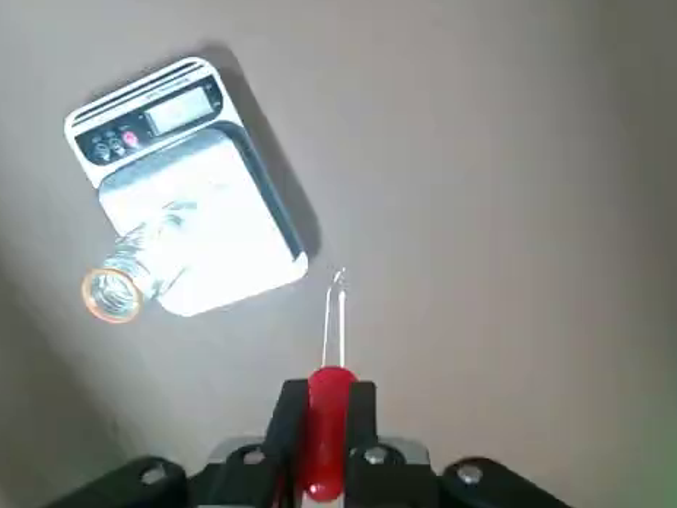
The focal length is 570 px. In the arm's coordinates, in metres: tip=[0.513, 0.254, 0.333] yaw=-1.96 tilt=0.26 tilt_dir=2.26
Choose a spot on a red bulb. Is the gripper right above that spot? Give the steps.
Red bulb: pixel (324, 450)
Going straight down, the gripper lands at: (401, 143)
Offset right in the picture ≈ 0.003 m
Offset up in the picture ≈ 0.010 m (measured in the arm's xy plane; from this camera angle, the point appears below the landing spot)
Picture right, in the arm's axes = (cos(yaw), sin(yaw)) = (cos(-1.96), sin(-1.96)) = (-0.379, -0.925)
Picture up, in the arm's axes = (-sin(yaw), cos(yaw)) = (0.925, -0.379)
Move = offset right × picture right + offset up × picture up = 0.003 × (-0.379, -0.925) + 0.010 × (0.925, -0.379) = (0.008, -0.007) m
Target = tip + move = (0.513, 0.254) + (0.008, -0.007) = (0.521, 0.247) m
Distance to move = √(0.008² + (-0.007)²) = 0.011 m
Lined up (within 0.02 m)? 0.011 < 0.02, so yes
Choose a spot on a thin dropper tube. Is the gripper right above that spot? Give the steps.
Thin dropper tube: pixel (333, 326)
Going straight down, the gripper lands at: (401, 143)
Offset right in the picture ≈ -0.062 m
Offset up in the picture ≈ -0.177 m
Picture right, in the arm's axes = (cos(yaw), sin(yaw)) = (cos(-1.96), sin(-1.96)) = (-0.379, -0.925)
Picture up, in the arm's axes = (-sin(yaw), cos(yaw)) = (0.925, -0.379)
Move = offset right × picture right + offset up × picture up = -0.062 × (-0.379, -0.925) + (-0.177) × (0.925, -0.379) = (-0.140, 0.124) m
Target = tip + move = (0.513, 0.254) + (-0.140, 0.124) = (0.373, 0.378) m
Distance to move = √((-0.140)² + 0.124²) = 0.187 m
Lined up (within 0.02 m)? 0.187 ≥ 0.02, so no
